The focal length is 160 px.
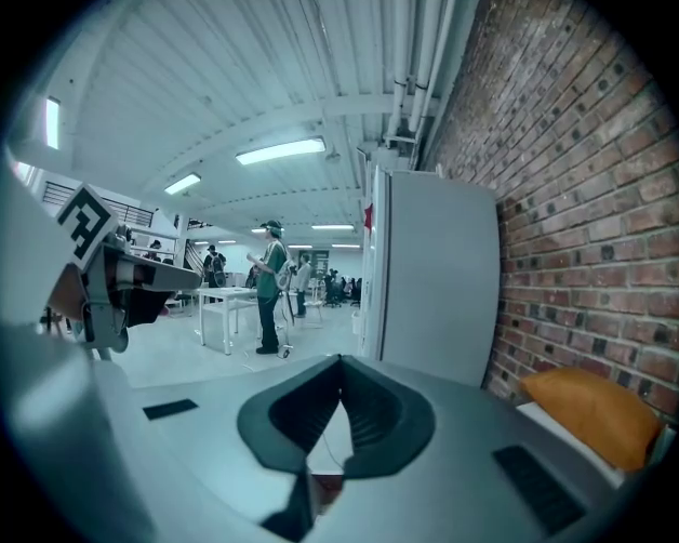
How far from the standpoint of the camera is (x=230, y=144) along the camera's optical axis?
5.538ft

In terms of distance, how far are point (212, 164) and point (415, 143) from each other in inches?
124.01

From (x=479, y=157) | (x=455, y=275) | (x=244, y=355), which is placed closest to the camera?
(x=455, y=275)

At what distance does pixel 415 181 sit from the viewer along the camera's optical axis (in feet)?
1.878

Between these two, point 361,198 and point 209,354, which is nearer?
point 209,354

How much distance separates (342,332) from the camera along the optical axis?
2944 millimetres

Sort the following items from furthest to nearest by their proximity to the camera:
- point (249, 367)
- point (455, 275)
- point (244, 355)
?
point (244, 355) > point (249, 367) > point (455, 275)

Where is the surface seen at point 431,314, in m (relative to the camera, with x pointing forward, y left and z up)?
(0.538, -0.339, -0.157)

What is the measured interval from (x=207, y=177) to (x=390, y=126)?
132.94 inches

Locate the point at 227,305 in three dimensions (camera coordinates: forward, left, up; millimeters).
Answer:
(1719, 1334, -399)

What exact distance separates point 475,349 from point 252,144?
313.1 centimetres

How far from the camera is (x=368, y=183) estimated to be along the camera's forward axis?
1.163 m

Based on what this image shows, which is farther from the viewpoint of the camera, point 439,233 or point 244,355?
point 244,355

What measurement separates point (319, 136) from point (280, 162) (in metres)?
1.232

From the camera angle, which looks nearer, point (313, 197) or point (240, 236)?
point (313, 197)

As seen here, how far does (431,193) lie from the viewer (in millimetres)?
560

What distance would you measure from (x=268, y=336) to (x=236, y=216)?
12.741ft

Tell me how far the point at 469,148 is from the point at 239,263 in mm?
4949

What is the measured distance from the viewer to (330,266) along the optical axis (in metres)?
4.257

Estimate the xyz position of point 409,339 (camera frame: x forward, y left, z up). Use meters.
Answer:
(0.545, -0.256, -0.249)

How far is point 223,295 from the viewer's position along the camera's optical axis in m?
1.709

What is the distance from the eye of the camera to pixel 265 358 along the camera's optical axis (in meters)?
1.746

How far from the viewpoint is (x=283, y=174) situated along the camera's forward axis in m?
2.703
